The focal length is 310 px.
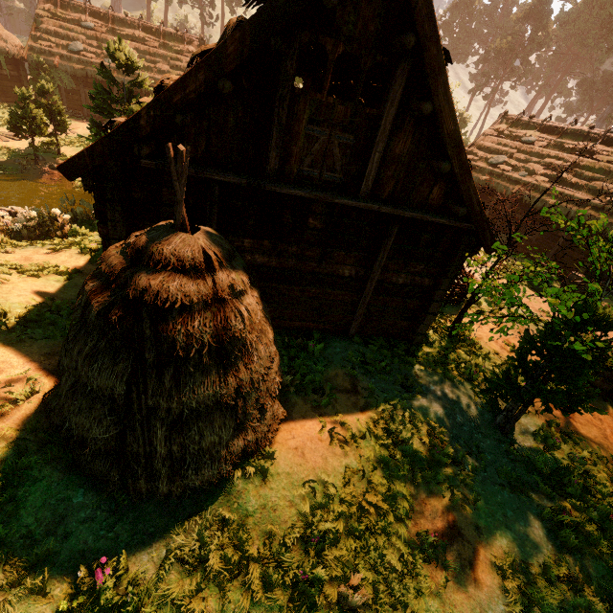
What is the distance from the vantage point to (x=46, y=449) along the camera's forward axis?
412 cm

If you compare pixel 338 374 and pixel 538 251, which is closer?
pixel 338 374

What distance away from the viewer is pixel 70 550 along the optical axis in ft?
11.9

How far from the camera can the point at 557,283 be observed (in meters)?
15.8

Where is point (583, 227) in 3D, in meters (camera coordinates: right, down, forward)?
(16.16, -4.60, 17.86)

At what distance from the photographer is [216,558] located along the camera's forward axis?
12.8 ft

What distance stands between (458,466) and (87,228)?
1442 centimetres

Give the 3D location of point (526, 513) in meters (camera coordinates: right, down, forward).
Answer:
(4.06, 3.83, 5.66)

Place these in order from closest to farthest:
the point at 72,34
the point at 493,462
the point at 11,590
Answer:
the point at 11,590 < the point at 493,462 < the point at 72,34

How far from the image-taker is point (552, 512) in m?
5.69

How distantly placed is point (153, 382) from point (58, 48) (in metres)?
35.0

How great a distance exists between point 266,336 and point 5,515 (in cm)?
369

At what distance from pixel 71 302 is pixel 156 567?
6.09 metres

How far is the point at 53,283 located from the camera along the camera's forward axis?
25.1ft

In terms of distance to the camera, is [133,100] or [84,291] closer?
[84,291]

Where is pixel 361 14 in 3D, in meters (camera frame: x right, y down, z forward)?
(0.92, -4.90, 5.14)

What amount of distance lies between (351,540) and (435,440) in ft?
9.14

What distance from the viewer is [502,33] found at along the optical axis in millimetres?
52406

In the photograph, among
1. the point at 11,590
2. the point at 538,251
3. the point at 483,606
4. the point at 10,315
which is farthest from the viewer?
the point at 538,251

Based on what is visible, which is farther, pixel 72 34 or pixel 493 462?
pixel 72 34

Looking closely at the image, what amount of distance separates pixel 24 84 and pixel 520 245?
3998cm

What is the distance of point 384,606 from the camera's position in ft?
13.7

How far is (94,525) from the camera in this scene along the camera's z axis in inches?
149
